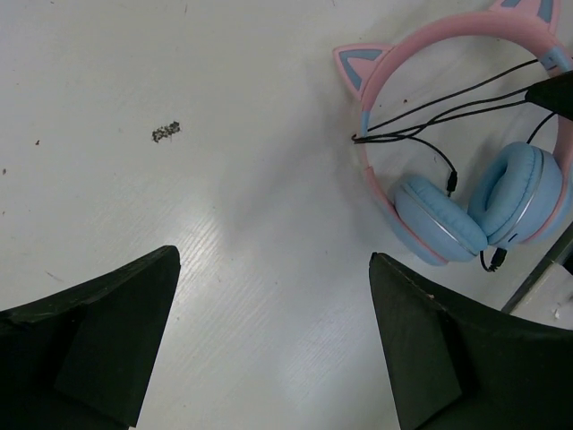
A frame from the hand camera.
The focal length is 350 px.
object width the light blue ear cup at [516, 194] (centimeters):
6.3
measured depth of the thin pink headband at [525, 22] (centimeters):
26.7
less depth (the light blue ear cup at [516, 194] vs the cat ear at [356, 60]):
light blue ear cup
